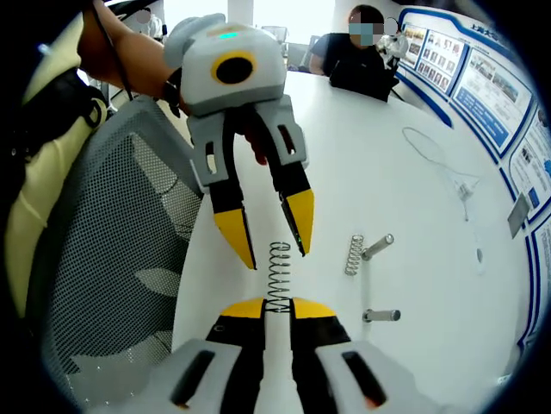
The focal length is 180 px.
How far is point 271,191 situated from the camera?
0.25 meters

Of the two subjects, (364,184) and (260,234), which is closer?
(260,234)

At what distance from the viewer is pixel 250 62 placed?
0.262 feet

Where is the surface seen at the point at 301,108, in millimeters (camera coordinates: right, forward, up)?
(55, 384, 252)

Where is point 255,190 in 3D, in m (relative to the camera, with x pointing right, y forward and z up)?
(-0.033, 0.253, 0.032)

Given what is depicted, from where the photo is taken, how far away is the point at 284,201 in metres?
0.13

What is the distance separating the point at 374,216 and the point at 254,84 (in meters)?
0.23

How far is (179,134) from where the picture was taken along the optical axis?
0.673ft

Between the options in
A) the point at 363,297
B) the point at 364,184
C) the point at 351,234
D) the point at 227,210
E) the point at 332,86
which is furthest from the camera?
the point at 332,86

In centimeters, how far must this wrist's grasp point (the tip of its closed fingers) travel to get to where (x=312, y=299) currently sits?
7.7

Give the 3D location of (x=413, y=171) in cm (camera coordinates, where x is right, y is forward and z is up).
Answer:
(29.4, 30.9, 9.1)

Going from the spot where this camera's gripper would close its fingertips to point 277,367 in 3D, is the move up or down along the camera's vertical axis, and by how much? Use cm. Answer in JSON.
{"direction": "down", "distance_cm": 10.6}

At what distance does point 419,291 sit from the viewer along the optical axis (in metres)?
0.19

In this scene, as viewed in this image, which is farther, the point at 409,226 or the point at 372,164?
the point at 372,164

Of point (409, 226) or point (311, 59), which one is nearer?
point (409, 226)

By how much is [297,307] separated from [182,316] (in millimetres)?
152

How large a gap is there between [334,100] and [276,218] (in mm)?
414

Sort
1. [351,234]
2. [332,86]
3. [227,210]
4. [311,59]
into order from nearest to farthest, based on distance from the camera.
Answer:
1. [227,210]
2. [351,234]
3. [332,86]
4. [311,59]

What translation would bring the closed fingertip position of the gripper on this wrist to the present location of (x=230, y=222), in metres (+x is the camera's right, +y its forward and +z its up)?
(-0.038, -0.003, 0.055)

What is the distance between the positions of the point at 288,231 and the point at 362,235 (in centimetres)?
10.3

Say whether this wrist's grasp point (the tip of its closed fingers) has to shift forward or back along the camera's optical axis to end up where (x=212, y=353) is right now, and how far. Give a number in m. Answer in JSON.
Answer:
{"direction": "back", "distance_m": 0.078}

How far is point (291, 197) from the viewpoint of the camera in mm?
128

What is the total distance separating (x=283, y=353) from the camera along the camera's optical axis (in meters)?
0.15

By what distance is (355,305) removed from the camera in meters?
0.18

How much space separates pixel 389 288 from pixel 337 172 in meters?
0.19

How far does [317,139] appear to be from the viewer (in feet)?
1.06

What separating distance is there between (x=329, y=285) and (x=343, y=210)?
10.6 cm
